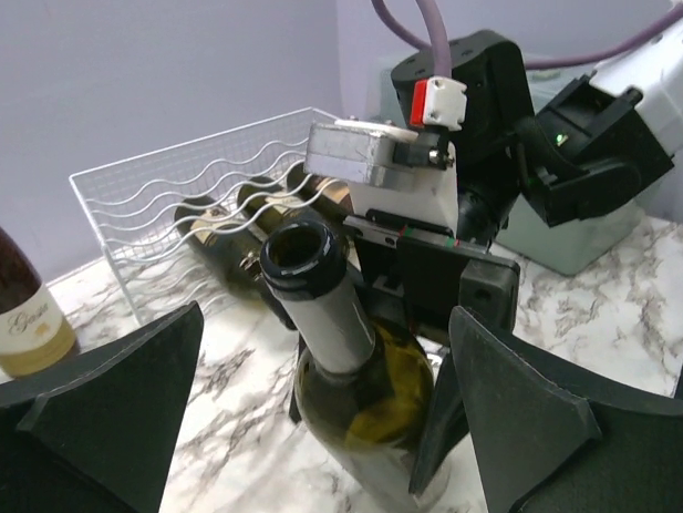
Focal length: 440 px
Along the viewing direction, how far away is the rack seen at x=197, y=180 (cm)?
approx. 73.8 centimeters
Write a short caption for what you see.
Robot gripper holding a green bottle near a wire rack
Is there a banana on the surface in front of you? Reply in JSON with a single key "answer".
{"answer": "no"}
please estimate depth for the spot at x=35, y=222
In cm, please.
approx. 59.6 centimeters
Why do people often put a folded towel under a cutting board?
It keeps the board from sliding around while they chop.
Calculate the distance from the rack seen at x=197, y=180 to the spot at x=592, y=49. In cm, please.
approx. 65.8 centimeters
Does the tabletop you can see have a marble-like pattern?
Yes, it does.
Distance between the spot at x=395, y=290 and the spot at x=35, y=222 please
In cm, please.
approx. 56.9 centimeters
